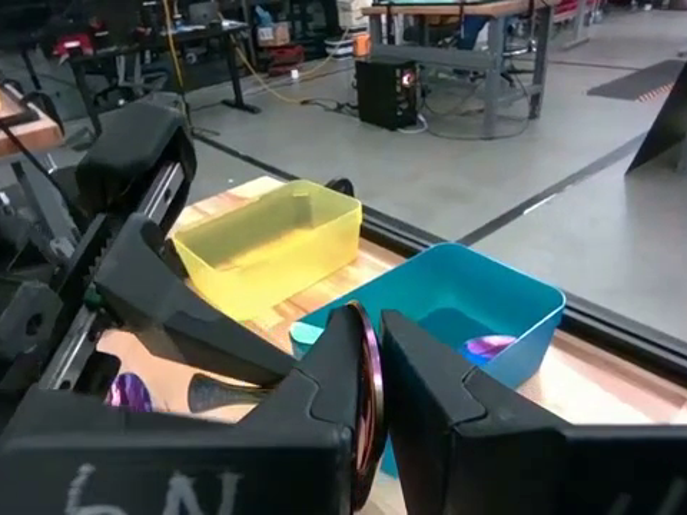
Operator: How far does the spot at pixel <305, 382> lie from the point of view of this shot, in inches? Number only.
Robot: 2.8
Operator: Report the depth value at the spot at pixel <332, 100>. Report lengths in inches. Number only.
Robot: 162.2
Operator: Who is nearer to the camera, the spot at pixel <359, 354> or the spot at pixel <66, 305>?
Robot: spot at pixel <359, 354>
